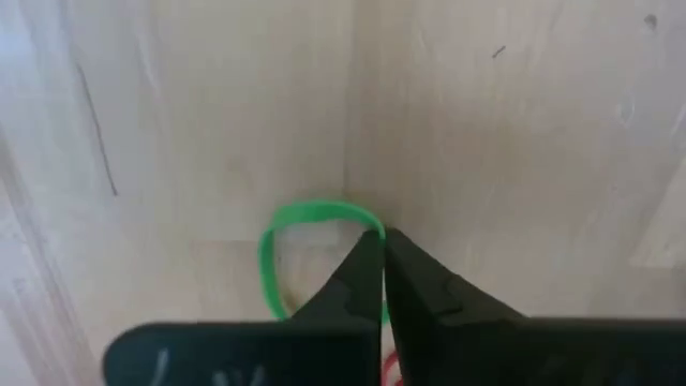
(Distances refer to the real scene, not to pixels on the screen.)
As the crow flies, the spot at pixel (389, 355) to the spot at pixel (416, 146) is 0.078 m.
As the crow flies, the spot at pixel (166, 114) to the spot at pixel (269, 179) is 0.028 m.
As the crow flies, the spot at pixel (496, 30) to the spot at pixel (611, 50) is 0.025 m.
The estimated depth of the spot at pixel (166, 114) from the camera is 0.081 m.
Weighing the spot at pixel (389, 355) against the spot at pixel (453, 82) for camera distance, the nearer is the spot at pixel (453, 82).
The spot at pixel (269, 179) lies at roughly 0.089 m from the camera.
